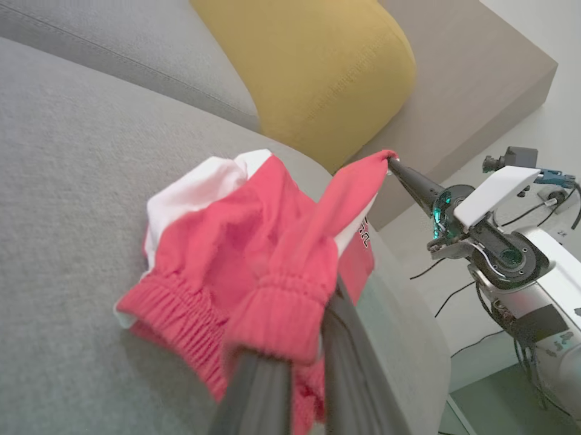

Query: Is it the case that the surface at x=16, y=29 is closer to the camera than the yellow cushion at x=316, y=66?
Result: yep
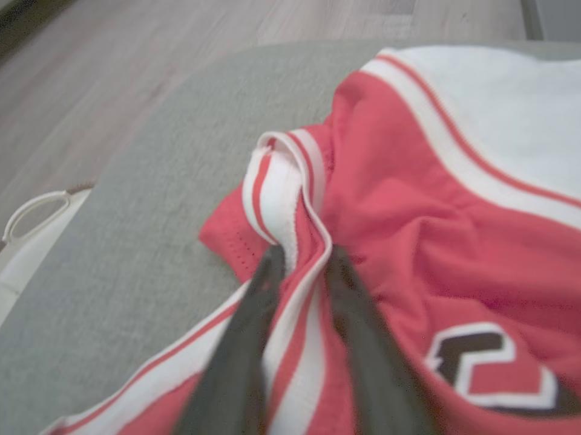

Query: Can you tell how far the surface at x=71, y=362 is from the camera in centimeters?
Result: Roughly 12.4 centimeters from the viewpoint.
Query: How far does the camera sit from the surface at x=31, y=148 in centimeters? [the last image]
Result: Its depth is about 88.4 centimeters.
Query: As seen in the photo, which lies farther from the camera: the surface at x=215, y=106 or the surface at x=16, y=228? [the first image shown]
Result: The surface at x=215, y=106 sits farther back.
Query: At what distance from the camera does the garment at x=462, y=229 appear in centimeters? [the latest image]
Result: Approximately 9.5 centimeters.
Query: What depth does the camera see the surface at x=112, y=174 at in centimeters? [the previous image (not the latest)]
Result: Somewhere near 19.0 centimeters.
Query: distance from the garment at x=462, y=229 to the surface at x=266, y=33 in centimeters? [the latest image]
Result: About 106.9 centimeters apart.
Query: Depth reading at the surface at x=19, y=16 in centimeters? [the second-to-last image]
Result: I'd say 32.6 centimeters.
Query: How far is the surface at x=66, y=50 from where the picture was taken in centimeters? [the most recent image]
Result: About 119.0 centimeters.
